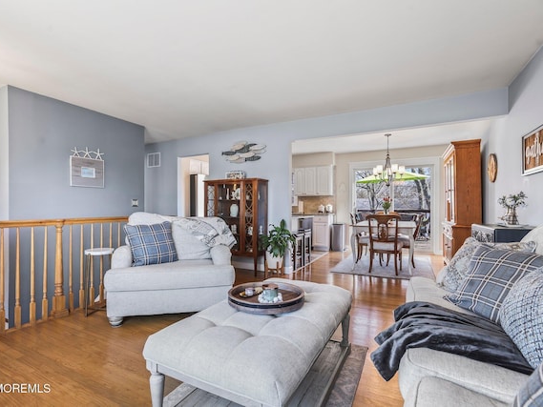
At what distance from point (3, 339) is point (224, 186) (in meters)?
3.26

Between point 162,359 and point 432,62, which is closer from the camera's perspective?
point 162,359

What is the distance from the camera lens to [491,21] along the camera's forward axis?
2104 millimetres

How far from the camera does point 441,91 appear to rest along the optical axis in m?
3.36

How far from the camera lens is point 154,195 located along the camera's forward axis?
584 cm

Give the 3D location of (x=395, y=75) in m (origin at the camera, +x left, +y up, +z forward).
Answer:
(-1.23, 1.27, 2.94)

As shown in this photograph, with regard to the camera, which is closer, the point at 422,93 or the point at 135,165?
the point at 422,93

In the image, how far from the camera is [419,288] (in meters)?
2.03

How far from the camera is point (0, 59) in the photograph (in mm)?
2535

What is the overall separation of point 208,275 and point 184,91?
2.12m

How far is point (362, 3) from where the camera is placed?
6.21 ft

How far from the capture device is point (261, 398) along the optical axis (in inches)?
41.8

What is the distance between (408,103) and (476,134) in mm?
2265

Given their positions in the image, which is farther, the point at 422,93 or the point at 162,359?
the point at 422,93

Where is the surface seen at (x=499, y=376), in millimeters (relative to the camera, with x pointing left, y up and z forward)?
(-734, -558, 966)

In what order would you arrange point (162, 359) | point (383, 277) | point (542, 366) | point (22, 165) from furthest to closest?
1. point (383, 277)
2. point (22, 165)
3. point (162, 359)
4. point (542, 366)

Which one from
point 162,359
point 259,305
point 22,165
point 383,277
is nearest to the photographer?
point 162,359

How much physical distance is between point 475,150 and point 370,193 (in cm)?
294

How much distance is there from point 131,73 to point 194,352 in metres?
2.71

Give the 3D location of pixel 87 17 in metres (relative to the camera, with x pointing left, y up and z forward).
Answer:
(1.28, 1.29, 1.96)

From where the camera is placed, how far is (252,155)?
190 inches

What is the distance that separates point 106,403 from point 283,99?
10.8 feet

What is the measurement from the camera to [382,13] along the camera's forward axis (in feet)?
6.55
